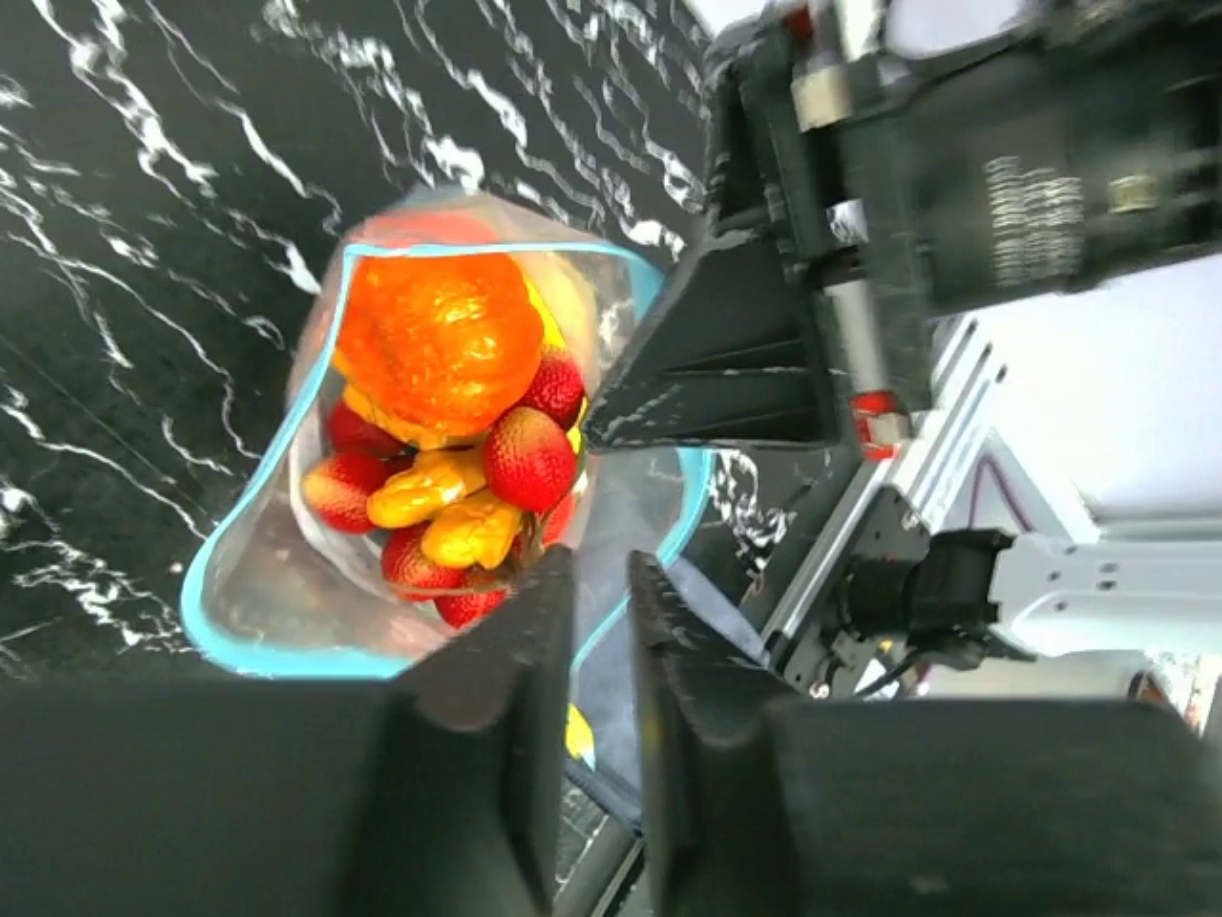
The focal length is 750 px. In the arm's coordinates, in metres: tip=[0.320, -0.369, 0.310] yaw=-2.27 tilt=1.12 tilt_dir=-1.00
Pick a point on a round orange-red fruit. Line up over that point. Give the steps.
Round orange-red fruit: pixel (436, 342)
Going straight down, the gripper lands at: (403, 573)
Error right in the image ≈ -0.005 m, after correcting for the viewing angle (in raw pixels, the point is right of the landing spot)
Error up in the image ≈ 0.076 m
Image right, in the arm's axes = (cos(yaw), sin(yaw)) = (cos(-2.27), sin(-2.27)) = (-0.644, -0.765)
Image up, in the arm's axes = (-sin(yaw), cos(yaw)) = (0.765, -0.644)
Move = error right × image right + error up × image up = -0.005 × (-0.644, -0.765) + 0.076 × (0.765, -0.644) = (0.061, -0.045) m
Target = tip + move = (0.320, -0.369) + (0.061, -0.045) = (0.381, -0.414) m
Length of the move = √(0.061² + (-0.045)²) = 0.076 m
Lined up already (within 0.02 m)? 0.076 ≥ 0.02, so no
